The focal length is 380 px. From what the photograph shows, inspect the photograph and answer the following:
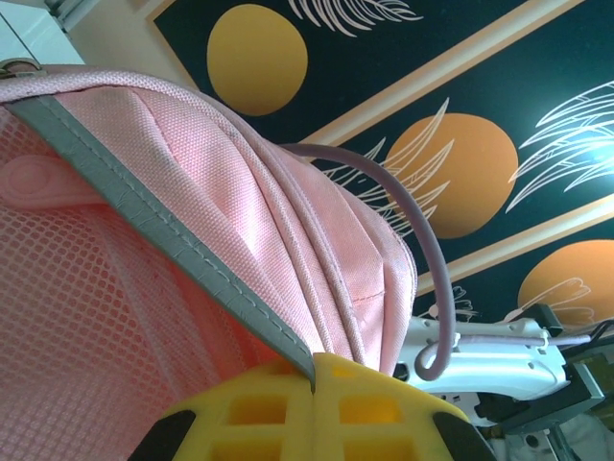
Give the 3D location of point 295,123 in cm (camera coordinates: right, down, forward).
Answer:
(-1.7, -19.7, 68.6)

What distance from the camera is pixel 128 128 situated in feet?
0.320

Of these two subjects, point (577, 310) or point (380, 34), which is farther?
point (577, 310)

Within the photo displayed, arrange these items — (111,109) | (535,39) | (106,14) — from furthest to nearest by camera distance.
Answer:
1. (106,14)
2. (535,39)
3. (111,109)

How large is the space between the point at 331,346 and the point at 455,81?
0.613 metres

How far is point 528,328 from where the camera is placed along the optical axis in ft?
1.142

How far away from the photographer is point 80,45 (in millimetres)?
687

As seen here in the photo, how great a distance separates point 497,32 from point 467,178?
0.231m

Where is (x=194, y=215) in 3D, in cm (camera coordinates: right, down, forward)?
(-2.8, -0.4, 9.6)

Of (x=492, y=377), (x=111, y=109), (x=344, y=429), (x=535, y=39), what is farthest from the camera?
(x=535, y=39)

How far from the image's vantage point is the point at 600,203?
25.60 inches

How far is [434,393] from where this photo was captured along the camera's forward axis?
33.5 cm

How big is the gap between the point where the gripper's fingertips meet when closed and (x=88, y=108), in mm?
87

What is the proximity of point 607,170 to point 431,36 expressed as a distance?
370 mm

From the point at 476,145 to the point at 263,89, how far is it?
383mm

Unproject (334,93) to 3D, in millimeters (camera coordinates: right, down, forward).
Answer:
(50, -240, 653)

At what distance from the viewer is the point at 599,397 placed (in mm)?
321

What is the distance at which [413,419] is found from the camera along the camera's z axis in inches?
2.47

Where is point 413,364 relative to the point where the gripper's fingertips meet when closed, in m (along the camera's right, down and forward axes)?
(0.080, 0.065, 0.190)

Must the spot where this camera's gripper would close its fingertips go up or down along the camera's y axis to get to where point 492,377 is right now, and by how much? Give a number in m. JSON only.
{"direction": "down", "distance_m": 0.085}

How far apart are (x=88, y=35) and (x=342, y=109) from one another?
47.6 cm

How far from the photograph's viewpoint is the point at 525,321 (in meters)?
0.357

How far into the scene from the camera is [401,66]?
61.8 cm

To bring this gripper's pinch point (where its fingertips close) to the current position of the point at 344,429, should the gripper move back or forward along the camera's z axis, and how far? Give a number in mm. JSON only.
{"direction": "back", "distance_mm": 34}

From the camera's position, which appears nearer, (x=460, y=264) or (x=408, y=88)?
(x=408, y=88)

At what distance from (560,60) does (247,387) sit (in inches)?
27.80

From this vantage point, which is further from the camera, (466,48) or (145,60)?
(145,60)
